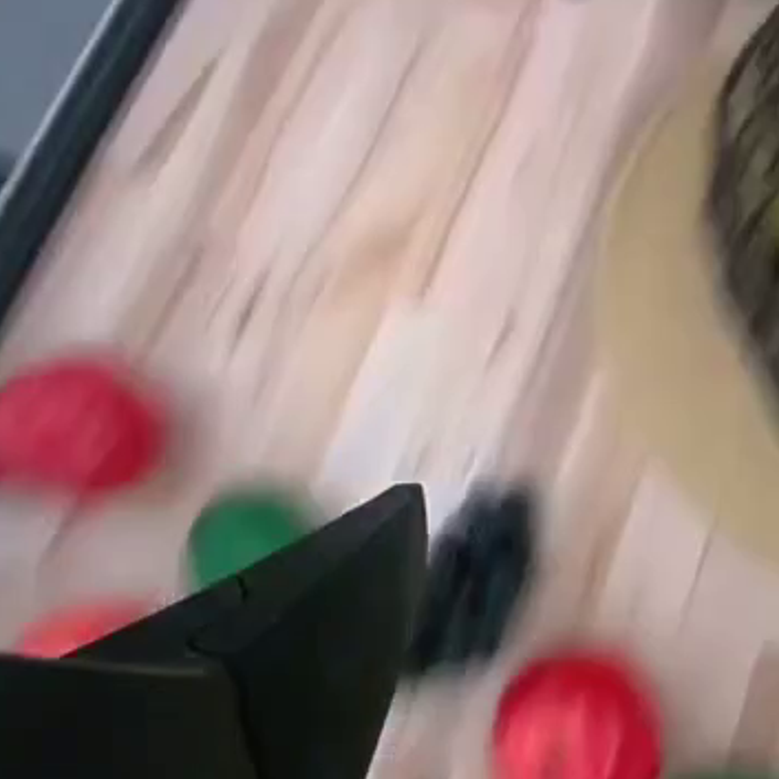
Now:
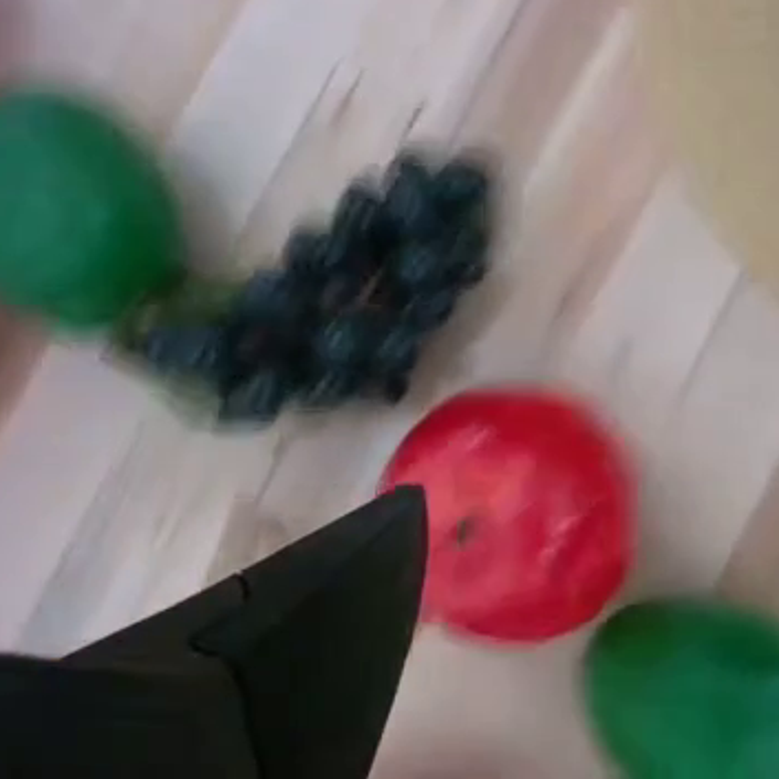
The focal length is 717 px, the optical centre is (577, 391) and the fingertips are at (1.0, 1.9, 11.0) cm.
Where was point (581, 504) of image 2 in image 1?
[623, 721]
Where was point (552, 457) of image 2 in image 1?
[598, 693]
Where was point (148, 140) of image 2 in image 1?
[294, 499]
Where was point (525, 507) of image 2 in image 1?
[586, 733]
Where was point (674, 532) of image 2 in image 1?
[689, 725]
